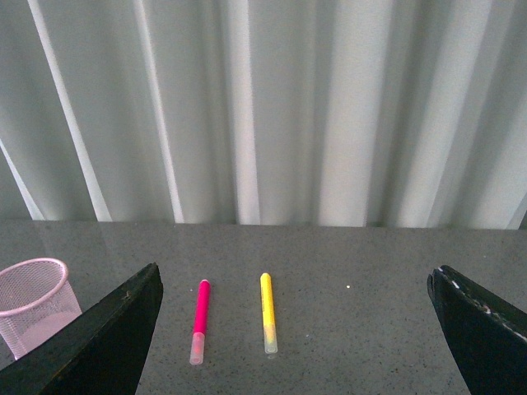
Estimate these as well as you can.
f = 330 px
In the gripper frame, how far must I translate up or down so I'm aligned with the cup (m)? down by 0.188 metres
Checking: how far is the cup from my camera right now (m)? 0.332 metres
For the TCP to reach the pink pen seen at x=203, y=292, what translation is needed in the TCP frame (m)? left by 0.097 metres, down by 0.284 metres and forward by 0.270 metres
Which side would I find the cup on relative to my fingers, left or right? left
